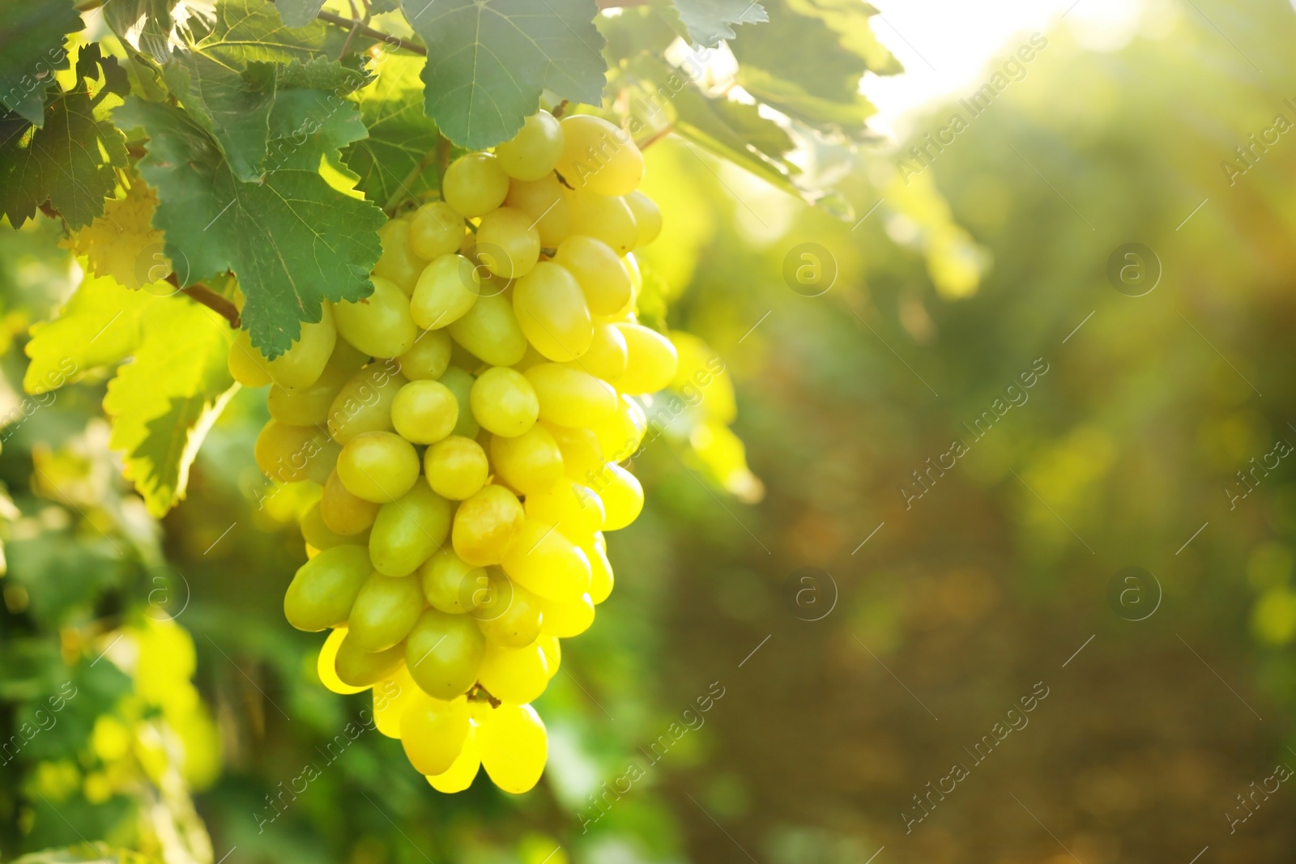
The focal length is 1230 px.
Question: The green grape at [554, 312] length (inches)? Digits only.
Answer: 1.1

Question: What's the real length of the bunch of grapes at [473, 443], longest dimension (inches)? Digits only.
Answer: 7.1

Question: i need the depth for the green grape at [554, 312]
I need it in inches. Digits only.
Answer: 13.1

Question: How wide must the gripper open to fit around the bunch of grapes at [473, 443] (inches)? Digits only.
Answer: 4.4

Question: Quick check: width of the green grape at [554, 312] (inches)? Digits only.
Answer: 0.7

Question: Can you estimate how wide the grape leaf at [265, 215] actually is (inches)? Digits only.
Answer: 2.9

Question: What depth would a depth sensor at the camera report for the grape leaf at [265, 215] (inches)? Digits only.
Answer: 11.9

